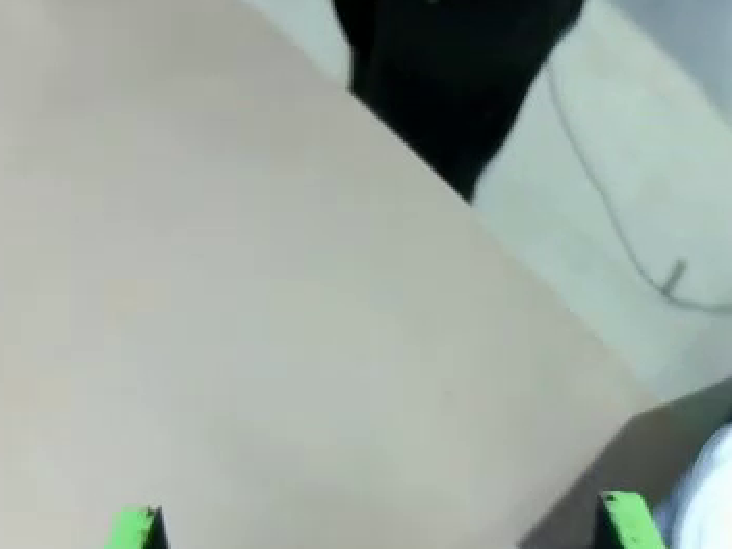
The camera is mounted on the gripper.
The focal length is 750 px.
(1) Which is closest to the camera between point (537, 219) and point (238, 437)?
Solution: point (238, 437)
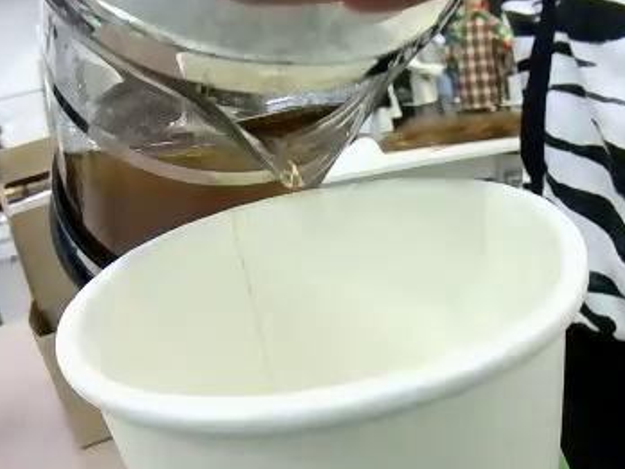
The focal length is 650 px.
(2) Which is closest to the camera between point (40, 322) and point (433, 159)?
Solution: point (40, 322)
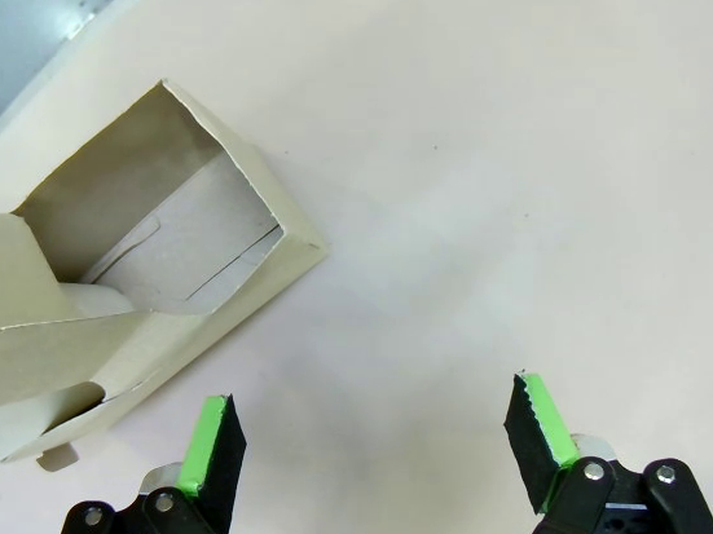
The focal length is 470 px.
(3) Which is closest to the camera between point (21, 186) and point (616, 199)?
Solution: point (616, 199)
